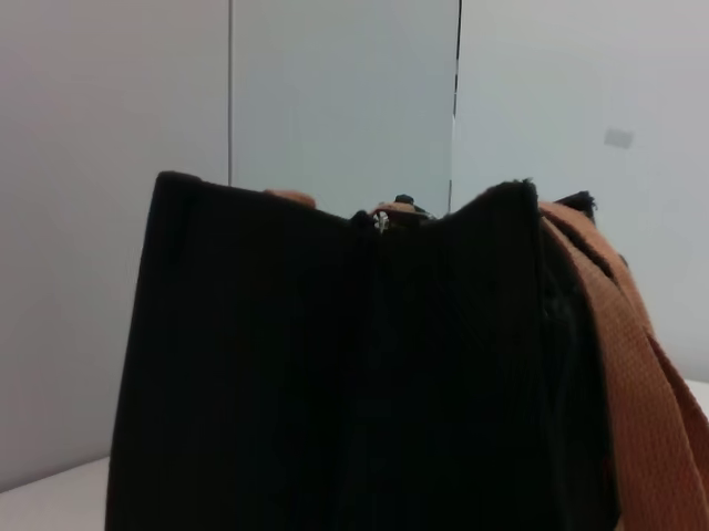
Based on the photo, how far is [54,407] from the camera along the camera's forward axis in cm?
46.3

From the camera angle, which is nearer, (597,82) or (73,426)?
(73,426)

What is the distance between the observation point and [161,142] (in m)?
0.50

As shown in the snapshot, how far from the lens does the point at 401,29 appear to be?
75.8cm

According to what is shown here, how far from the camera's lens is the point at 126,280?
49.2cm

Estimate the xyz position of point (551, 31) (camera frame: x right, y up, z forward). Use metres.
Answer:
(0.239, 0.279, 0.799)

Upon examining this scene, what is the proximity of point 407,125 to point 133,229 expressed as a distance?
0.39 metres

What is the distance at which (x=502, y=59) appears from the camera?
0.82 meters

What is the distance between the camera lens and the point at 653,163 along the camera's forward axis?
754mm

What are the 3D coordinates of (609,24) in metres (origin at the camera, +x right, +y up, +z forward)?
(0.296, 0.276, 0.770)

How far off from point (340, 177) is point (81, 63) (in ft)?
0.97

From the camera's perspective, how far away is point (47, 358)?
0.45 metres

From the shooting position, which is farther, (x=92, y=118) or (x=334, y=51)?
(x=334, y=51)

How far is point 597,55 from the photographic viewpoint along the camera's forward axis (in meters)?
0.78

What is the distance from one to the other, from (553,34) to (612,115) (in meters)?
0.12

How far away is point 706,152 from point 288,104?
0.45m

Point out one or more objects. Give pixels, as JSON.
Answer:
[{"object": "zipper", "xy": [381, 221]}]

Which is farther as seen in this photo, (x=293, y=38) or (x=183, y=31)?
(x=293, y=38)
